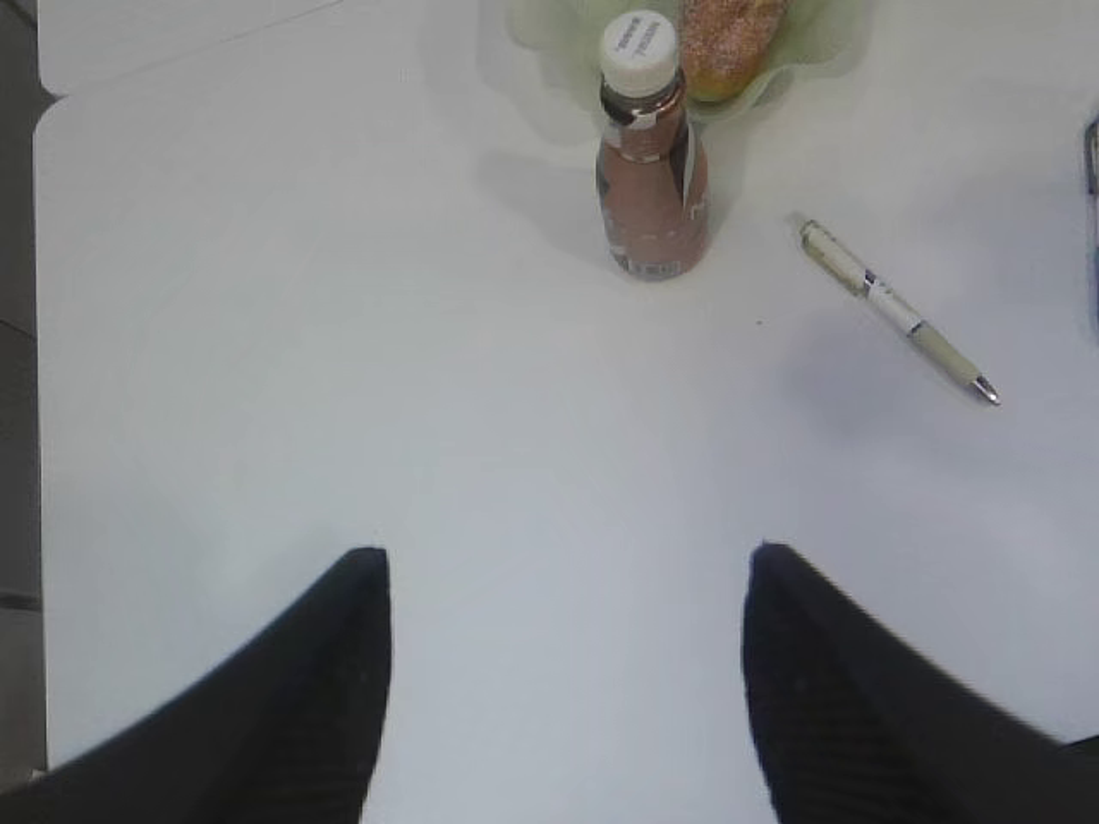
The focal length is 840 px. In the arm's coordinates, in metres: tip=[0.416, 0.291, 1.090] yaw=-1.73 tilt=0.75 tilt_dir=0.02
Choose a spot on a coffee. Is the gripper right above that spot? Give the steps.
Coffee: pixel (651, 155)
Where the gripper would land: (662, 683)
Offset right in the picture ~ 0.008 m
Offset up in the picture ~ 0.225 m
Picture right, in the arm's axes = (cos(yaw), sin(yaw)) = (cos(-1.73), sin(-1.73)) = (-0.159, -0.987)
Picture up, in the arm's axes = (-sin(yaw), cos(yaw)) = (0.987, -0.159)
Move = offset right * picture right + offset up * picture up = 0.008 * (-0.159, -0.987) + 0.225 * (0.987, -0.159) = (0.221, -0.044) m
Target = tip + move = (0.416, 0.291) + (0.221, -0.044) = (0.637, 0.247) m
Distance to move = sqrt(0.221**2 + (-0.044)**2) = 0.225 m
Lined up (within 0.02 m)? 0.225 >= 0.02, so no
